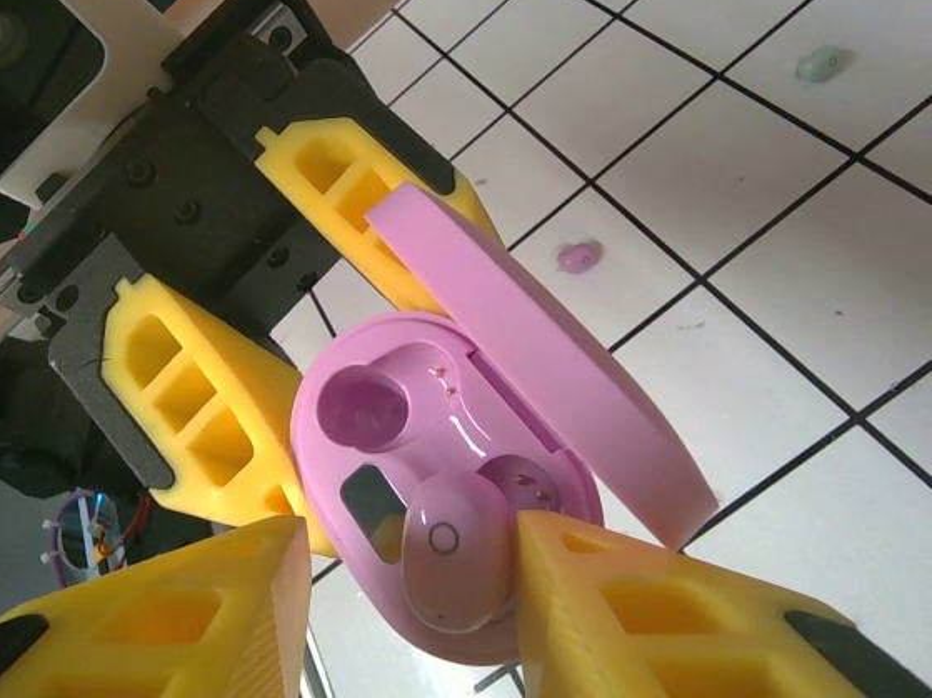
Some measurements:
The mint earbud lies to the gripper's right.
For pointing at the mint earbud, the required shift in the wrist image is up.
